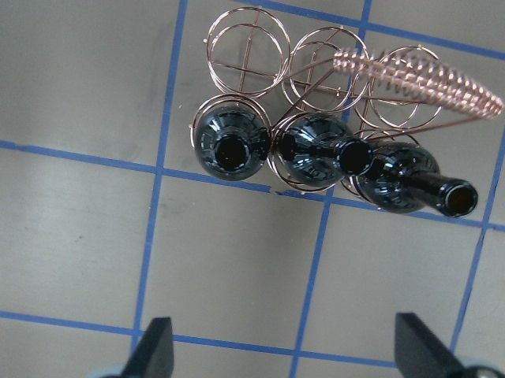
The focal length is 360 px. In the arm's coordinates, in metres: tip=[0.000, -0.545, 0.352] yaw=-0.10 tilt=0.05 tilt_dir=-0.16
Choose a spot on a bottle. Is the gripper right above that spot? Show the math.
Bottle: at (402, 181)
Where the gripper would land: (250, 206)
Error right in the image ≈ 0.130 m
Error up in the image ≈ 0.047 m
Image right, in the arm's axes = (cos(yaw), sin(yaw)) = (cos(-0.10), sin(-0.10)) = (0.995, -0.100)
Image up, in the arm's axes = (-sin(yaw), cos(yaw)) = (0.100, 0.995)
Move = error right × image right + error up × image up = 0.130 × (0.995, -0.100) + 0.047 × (0.100, 0.995) = (0.134, 0.034) m
Target = tip + move = (0.000, -0.545) + (0.134, 0.034) = (0.134, -0.511) m
Length of the move = √(0.134² + 0.034²) = 0.138 m
Lined up (within 0.02 m)? 0.138 ≥ 0.02, so no
